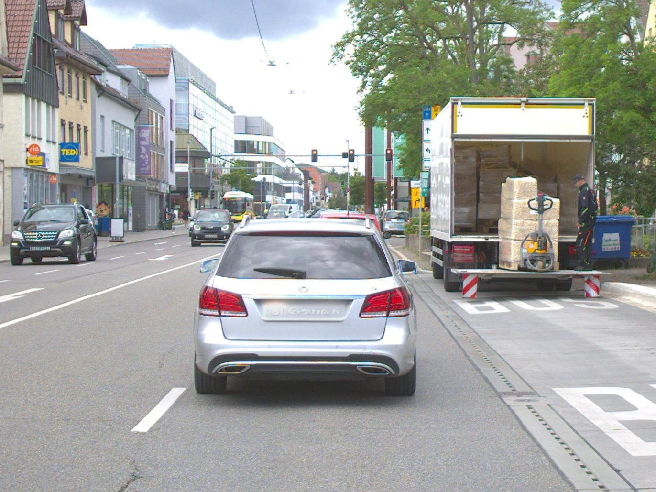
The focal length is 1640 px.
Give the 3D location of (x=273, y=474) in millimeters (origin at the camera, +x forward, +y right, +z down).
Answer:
(9645, -320, 1334)

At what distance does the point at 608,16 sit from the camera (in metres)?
36.5

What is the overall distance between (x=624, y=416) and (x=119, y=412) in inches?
153

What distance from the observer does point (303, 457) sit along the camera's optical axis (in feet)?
34.2

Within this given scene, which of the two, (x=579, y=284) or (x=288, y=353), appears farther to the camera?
(x=579, y=284)

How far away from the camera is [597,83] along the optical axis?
34.6m

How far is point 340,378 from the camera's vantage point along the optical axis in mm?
12326

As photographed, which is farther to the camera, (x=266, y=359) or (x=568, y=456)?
(x=266, y=359)

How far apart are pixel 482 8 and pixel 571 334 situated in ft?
199

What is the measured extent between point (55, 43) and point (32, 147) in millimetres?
6446

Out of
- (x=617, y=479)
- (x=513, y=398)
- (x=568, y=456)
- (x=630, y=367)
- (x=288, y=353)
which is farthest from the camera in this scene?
(x=630, y=367)

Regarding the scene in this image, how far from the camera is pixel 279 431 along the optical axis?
1160cm

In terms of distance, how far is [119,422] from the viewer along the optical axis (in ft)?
39.3

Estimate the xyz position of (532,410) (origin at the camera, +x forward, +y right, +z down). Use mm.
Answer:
(13054, 1631, 1299)

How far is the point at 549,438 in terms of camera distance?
11480 mm

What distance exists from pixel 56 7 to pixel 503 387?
60482mm

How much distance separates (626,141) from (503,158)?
308 centimetres

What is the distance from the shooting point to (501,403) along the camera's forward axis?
1344cm

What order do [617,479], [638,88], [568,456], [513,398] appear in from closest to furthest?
1. [617,479]
2. [568,456]
3. [513,398]
4. [638,88]

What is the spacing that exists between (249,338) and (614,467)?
336 centimetres

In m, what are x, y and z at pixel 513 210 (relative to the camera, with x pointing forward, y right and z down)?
(33.56, 3.81, -0.73)

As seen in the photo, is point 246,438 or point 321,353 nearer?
point 246,438

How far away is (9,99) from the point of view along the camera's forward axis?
63.2m
